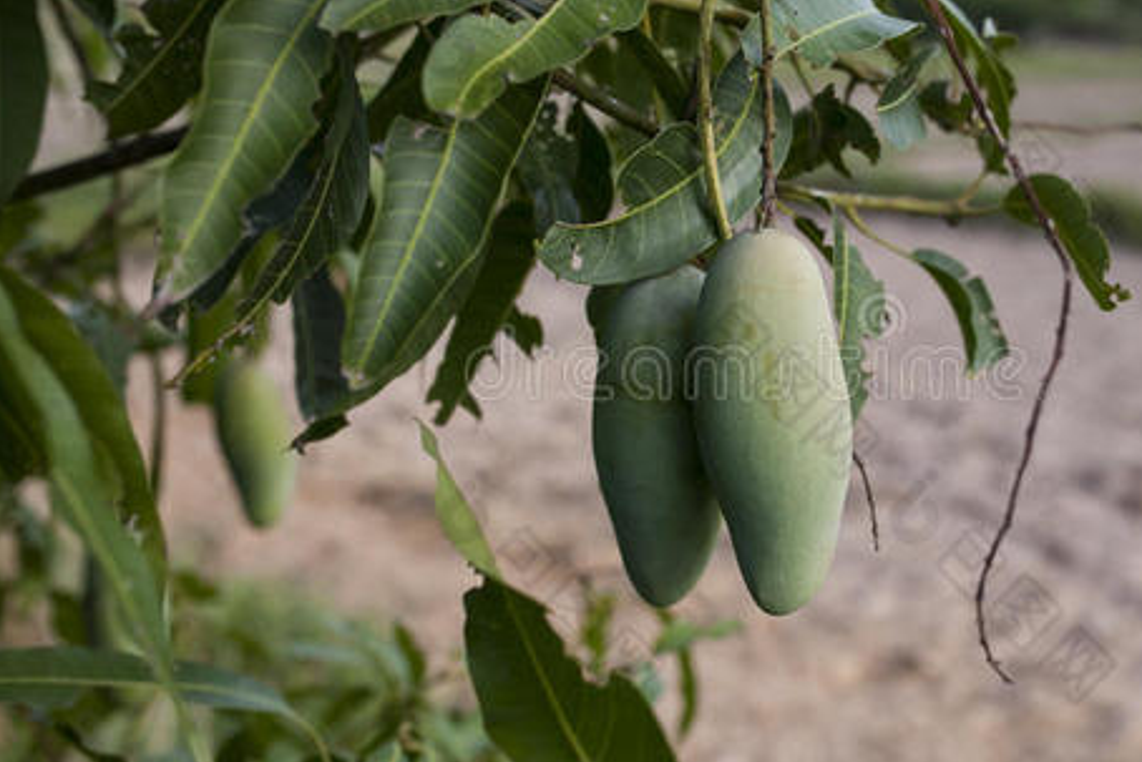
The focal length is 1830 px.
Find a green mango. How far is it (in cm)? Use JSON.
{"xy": [770, 416], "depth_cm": 68.0}
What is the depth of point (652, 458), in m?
0.713
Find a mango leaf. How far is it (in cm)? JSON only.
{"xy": [260, 81], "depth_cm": 64.4}
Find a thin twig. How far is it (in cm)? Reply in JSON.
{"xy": [1030, 197], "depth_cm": 70.3}
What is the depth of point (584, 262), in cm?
69.7
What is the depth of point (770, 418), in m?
0.680
